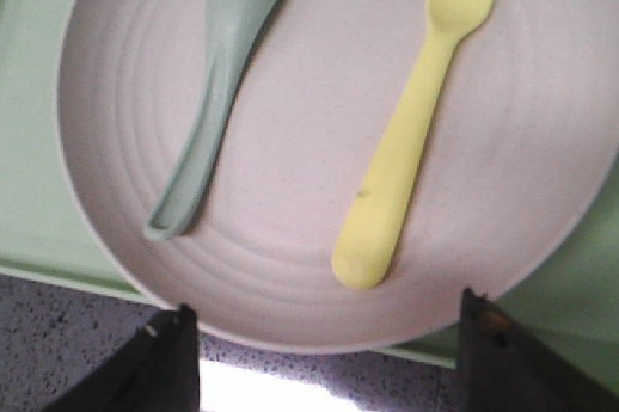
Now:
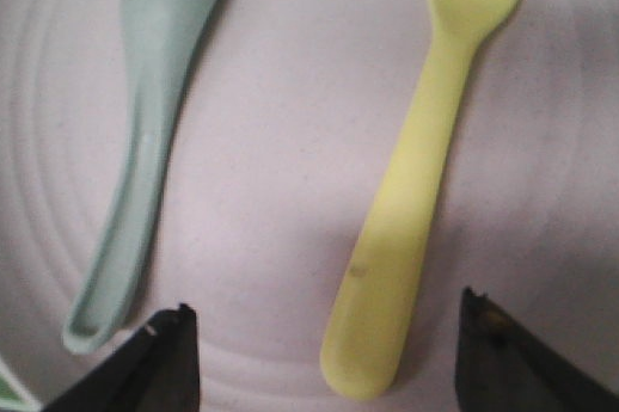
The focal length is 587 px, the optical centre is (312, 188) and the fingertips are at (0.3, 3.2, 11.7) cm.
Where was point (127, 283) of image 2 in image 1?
[192, 198]
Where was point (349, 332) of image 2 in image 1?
[353, 239]
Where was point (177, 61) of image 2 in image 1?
[243, 44]
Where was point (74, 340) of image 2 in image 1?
[151, 232]
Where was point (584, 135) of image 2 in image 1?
[533, 109]
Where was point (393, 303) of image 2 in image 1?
[388, 219]
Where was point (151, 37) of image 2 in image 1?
[226, 26]
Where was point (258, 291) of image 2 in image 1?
[288, 213]
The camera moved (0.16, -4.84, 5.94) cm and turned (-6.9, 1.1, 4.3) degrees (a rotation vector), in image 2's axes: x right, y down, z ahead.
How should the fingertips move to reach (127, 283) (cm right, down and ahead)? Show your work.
In image 1: (192, 198)
Lens distortion: small
Corrected for the turn = (192, 198) rotated by (6.9, -1.1, -4.3) degrees = (178, 137)
Disparity in y = 137 - 283 = -146 px
Pixels from centre = 137 - 188 = -51 px
Depth = (focal length * move down - pixels from centre * move ahead) / disparity = (587 * (-4.84) - (-51) * 5.94) / (-146) = (-2841.08 - (-302.94)) / (-146) = -2538.14 / (-146) = 17.4 cm
Right of the camera = (x - centre x) * depth / focal length = (127 - 312) * 17.4 / 587 = -5.5 cm
Down from the camera = (y - centre y) * depth / focal length = (283 - 188) * 17.4 / 587 = 2.8 cm
Offset = (right, down, depth) - fingertips = (-5.5, 2.8, 17.4) - (0.3, 3.2, 11.7) = (-5.8, -0.4, 5.7) cm
Would the fingertips close on that exact spot? no
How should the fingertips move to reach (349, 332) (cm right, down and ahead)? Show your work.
In image 1: (353, 239)
Lens distortion: small
Corrected for the turn = (353, 239) rotated by (6.9, -1.1, -4.3) degrees = (343, 165)
Disparity in y = 165 - 332 = -167 px
Pixels from centre = 165 - 188 = -23 px
Depth = (focal length * move down - pixels from centre * move ahead) / disparity = (587 * (-4.84) - (-23) * 5.94) / (-167) = (-2841.08 - (-136.62)) / (-167) = -2704.46 / (-167) = 16.2 cm
Right of the camera = (x - centre x) * depth / focal length = (349 - 312) * 16.2 / 587 = 1.0 cm
Down from the camera = (y - centre y) * depth / focal length = (332 - 188) * 16.2 / 587 = 4.0 cm
Offset = (right, down, depth) - fingertips = (1.0, 4.0, 16.2) - (0.3, 3.2, 11.7) = (0.7, 0.8, 4.5) cm
Would the fingertips close on that exact spot? no
